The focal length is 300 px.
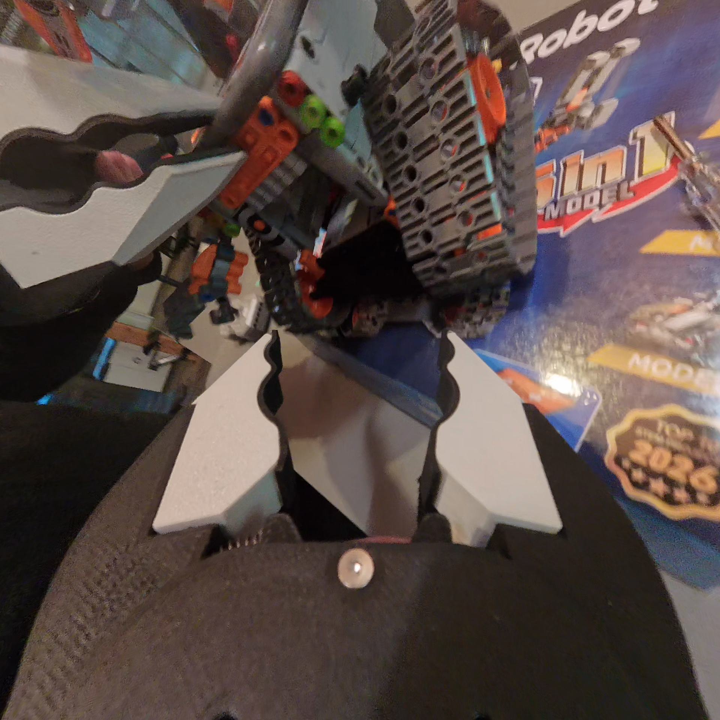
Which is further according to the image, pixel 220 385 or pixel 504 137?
pixel 504 137

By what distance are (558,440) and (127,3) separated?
24.1 centimetres

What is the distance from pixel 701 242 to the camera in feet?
0.32

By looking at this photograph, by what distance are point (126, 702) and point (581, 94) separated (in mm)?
235

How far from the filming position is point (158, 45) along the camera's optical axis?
191.39 inches

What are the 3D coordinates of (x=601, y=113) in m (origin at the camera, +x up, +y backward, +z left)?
(0.107, -0.131, -0.105)

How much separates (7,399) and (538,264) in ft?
1.32

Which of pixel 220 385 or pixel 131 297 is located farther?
pixel 131 297

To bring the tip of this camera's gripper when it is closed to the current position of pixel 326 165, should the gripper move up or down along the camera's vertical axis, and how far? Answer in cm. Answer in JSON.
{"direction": "up", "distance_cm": 5.9}

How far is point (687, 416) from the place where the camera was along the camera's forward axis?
0.290 ft

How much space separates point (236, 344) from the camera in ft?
1.67

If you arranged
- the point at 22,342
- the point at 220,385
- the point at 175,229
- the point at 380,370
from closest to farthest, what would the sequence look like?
the point at 220,385, the point at 175,229, the point at 380,370, the point at 22,342

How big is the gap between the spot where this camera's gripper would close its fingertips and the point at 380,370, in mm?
39

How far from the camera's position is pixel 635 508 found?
3.60 inches

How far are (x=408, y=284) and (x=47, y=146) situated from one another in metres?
0.16

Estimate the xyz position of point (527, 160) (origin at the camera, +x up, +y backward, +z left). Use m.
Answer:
(0.085, -0.130, -0.072)

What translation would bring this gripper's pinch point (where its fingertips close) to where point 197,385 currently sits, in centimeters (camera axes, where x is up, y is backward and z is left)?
(-30.5, -326.3, 183.4)

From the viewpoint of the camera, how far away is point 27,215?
0.352 ft

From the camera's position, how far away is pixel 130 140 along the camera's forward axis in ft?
0.42

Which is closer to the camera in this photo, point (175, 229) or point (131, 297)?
point (175, 229)

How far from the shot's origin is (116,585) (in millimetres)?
50

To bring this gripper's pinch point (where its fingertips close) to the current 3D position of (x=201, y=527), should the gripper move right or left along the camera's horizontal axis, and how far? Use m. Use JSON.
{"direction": "left", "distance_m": 0.031}

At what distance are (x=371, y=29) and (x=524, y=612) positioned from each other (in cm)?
18.3

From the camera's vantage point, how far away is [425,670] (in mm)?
40

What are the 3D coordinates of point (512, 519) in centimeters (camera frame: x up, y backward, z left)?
(-3.2, -6.1, -3.1)

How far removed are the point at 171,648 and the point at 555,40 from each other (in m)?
0.27

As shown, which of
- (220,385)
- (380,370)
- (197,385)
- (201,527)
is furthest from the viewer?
(197,385)
